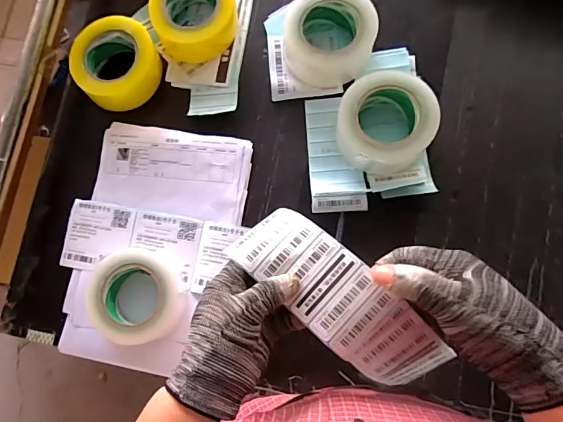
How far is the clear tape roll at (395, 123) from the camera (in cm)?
53.5
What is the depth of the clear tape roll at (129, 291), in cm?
53.1
